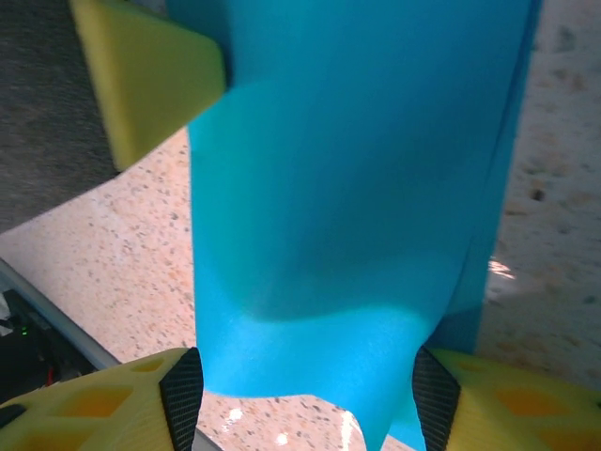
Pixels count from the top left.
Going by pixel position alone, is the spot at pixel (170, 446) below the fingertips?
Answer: Yes
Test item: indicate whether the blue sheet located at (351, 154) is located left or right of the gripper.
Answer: Right
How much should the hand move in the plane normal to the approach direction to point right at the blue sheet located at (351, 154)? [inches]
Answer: Right by 0.4 in and up by 1.9 in
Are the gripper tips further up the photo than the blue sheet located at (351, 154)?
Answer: No
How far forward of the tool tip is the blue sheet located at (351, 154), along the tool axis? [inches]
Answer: Approximately 0.8 in
